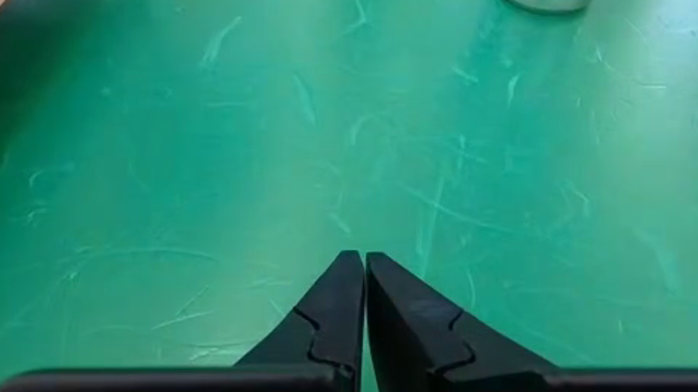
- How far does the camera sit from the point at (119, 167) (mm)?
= 179
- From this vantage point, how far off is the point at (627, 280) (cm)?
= 16.6
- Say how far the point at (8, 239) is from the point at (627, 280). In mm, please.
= 214
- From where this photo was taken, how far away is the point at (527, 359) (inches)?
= 2.4
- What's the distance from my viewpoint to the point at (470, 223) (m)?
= 0.175
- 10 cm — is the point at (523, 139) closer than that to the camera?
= No
